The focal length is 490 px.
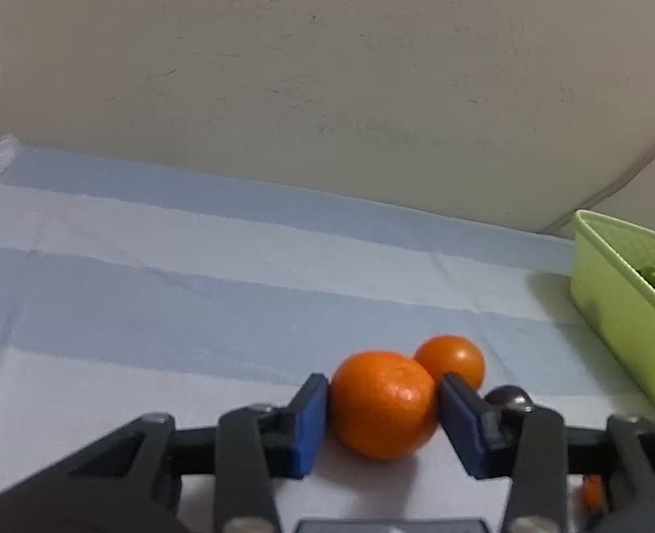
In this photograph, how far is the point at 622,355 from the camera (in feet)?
0.804

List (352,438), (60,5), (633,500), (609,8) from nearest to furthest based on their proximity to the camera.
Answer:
(633,500)
(352,438)
(60,5)
(609,8)

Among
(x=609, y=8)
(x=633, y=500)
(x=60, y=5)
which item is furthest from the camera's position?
(x=609, y=8)

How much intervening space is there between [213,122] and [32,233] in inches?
5.51

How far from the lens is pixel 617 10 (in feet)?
0.929

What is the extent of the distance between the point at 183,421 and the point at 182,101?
210 millimetres

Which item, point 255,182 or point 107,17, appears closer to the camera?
point 107,17

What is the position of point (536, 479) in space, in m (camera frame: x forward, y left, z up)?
(0.068, -0.033, -0.035)

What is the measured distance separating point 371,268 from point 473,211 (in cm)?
15.9

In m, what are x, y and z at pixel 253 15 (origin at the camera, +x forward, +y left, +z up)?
(0.262, 0.049, 0.150)

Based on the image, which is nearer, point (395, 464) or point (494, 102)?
point (395, 464)

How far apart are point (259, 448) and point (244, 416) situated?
0.015 m

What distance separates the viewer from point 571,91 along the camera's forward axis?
32.5cm

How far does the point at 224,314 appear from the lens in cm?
20.0

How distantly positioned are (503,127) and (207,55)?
219 mm

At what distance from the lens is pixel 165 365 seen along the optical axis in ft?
0.554

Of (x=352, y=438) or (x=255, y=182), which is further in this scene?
(x=255, y=182)

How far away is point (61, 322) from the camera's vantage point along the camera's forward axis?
16.8 centimetres

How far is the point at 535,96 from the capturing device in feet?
1.065

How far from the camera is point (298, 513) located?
0.134m

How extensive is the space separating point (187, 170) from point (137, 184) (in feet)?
0.141

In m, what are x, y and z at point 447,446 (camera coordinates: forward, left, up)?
(0.170, -0.044, -0.069)

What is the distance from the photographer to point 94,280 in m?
0.193
